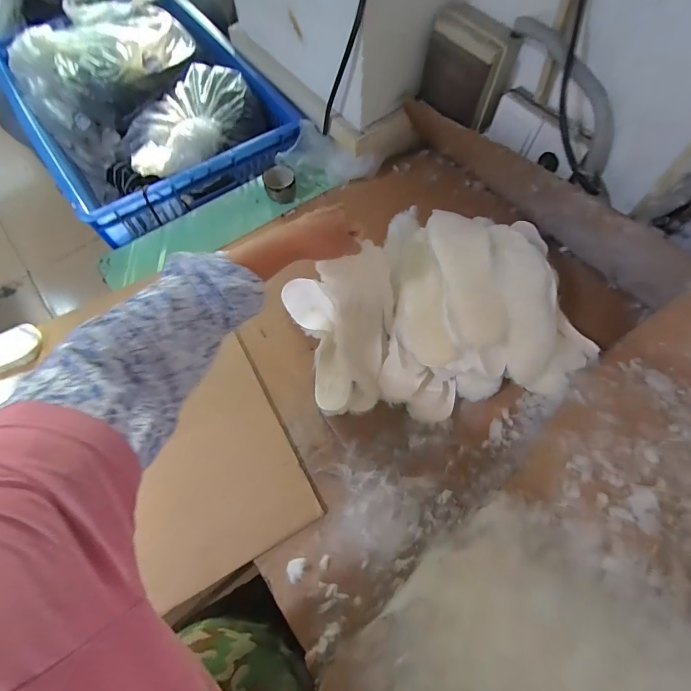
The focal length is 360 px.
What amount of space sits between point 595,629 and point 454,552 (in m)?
0.169

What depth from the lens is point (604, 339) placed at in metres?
0.626

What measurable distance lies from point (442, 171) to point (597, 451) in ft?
2.011

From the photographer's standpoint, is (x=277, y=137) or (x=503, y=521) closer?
(x=503, y=521)

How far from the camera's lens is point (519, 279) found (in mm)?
519

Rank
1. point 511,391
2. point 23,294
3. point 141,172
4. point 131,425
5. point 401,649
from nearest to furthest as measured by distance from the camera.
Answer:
1. point 131,425
2. point 401,649
3. point 511,391
4. point 141,172
5. point 23,294

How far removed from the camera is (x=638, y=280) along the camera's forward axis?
0.604 m

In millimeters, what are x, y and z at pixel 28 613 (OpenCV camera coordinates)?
(-128, 108, 146)

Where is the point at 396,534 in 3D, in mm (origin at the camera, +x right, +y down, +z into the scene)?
(68, 252, 481)

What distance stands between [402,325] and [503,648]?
1.298 ft

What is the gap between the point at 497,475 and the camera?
48.8 cm

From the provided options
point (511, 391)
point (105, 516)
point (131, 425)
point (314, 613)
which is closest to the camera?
point (105, 516)

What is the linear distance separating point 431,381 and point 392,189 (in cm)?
42.4

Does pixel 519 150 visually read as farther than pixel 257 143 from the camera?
No

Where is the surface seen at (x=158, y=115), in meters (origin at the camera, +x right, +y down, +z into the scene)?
(-0.408, -0.503, 0.788)

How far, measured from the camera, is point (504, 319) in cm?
50.8

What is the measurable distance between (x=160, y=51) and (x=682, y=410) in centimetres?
120.4

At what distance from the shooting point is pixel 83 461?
0.208m

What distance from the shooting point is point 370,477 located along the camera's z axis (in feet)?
1.689

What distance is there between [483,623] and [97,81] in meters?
1.170

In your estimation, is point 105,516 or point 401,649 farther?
point 401,649

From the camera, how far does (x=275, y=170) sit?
727 millimetres

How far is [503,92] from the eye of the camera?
0.630 meters
